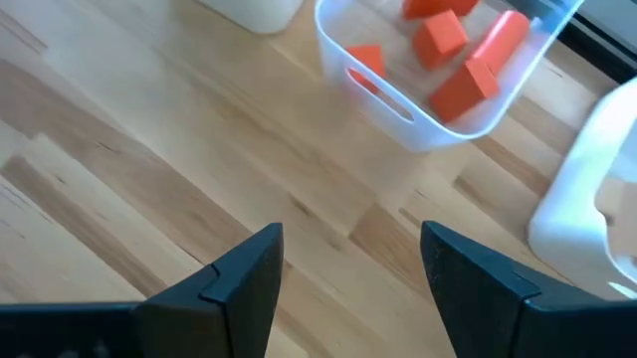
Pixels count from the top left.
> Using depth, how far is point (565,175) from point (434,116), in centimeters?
about 12.0 cm
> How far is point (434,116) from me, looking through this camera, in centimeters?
about 28.9 cm
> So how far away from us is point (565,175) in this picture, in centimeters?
about 27.2 cm
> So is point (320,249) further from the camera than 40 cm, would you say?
no
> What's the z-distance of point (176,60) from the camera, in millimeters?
about 282 mm
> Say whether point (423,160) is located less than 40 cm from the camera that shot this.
yes
